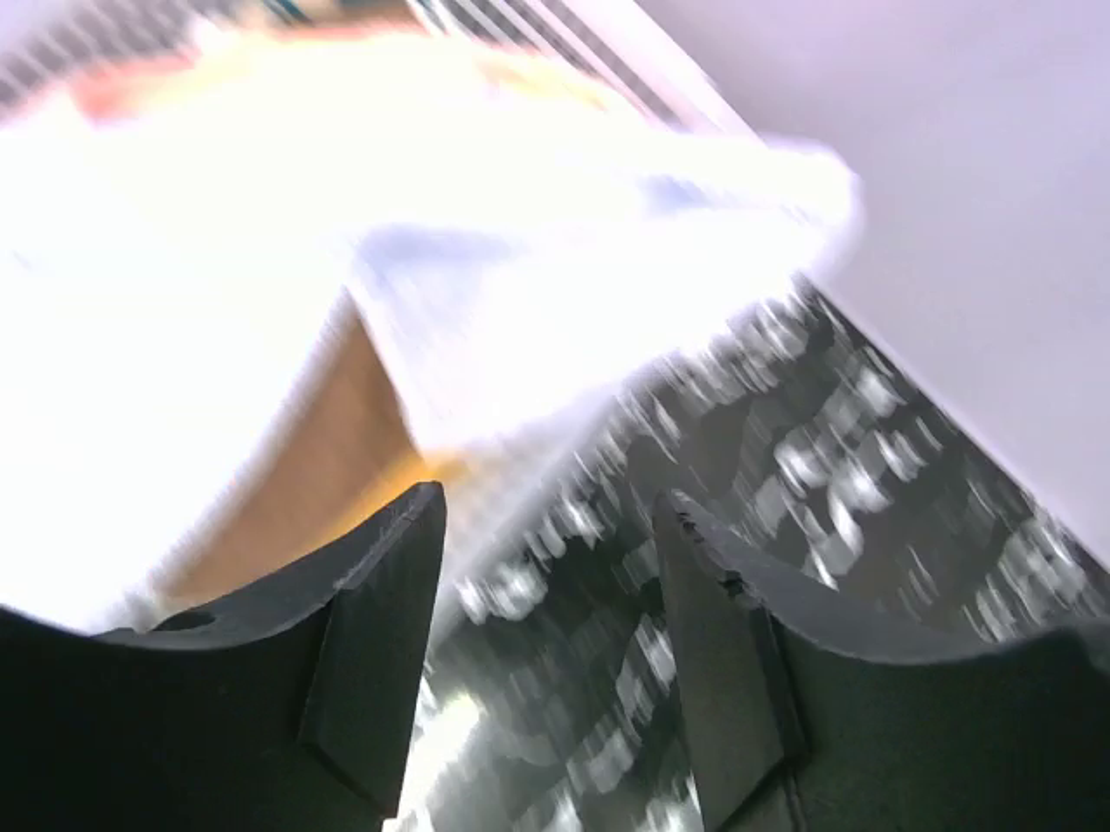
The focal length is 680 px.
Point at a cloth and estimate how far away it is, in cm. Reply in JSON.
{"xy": [195, 278], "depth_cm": 23.0}
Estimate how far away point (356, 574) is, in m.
0.094
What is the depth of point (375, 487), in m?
0.267
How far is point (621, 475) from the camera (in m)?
0.381
